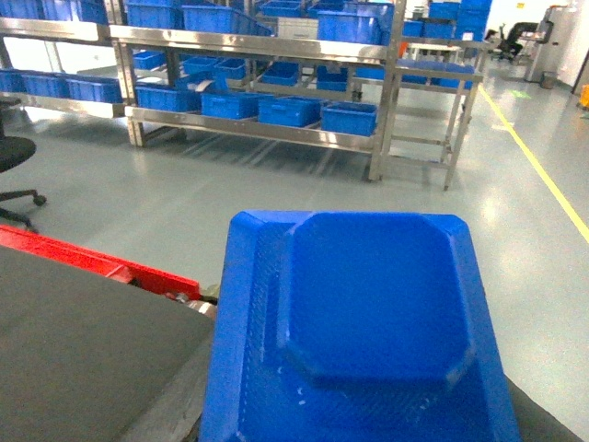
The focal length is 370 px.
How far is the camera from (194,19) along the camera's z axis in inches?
92.25

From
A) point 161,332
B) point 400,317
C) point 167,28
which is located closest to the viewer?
point 400,317

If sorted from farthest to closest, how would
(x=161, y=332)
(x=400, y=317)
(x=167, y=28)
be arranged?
(x=167, y=28) → (x=161, y=332) → (x=400, y=317)

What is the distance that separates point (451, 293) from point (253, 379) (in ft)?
0.118

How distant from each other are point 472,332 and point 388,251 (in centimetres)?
1.9

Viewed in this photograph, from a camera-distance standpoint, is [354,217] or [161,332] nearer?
[354,217]

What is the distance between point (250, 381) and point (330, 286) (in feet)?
0.067

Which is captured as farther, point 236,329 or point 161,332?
point 161,332

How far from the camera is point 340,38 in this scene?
2.177m

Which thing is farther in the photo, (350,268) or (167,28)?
(167,28)

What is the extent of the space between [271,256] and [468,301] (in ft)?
0.115

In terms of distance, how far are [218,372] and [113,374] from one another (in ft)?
1.155

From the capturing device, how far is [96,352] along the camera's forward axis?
14.64 inches

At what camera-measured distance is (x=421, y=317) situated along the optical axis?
62 millimetres

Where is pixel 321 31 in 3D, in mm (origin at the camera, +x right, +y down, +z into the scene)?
(110, -1177, 2190)

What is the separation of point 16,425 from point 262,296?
0.348 metres

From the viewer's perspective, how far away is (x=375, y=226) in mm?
67

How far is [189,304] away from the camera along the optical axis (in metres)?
0.459

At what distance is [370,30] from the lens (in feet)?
6.961

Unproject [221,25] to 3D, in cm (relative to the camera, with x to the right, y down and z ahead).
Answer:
(-51.1, -128.7, 231.8)

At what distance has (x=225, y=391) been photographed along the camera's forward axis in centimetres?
6.1

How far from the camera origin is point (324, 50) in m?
2.213

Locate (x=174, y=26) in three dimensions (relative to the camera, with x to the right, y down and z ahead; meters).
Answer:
(-0.840, -1.338, 2.418)
